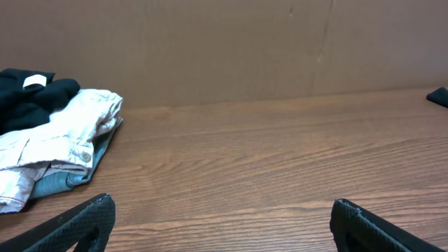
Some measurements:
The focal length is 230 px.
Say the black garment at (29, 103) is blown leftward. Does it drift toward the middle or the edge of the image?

the edge

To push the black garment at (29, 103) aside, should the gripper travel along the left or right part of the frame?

left

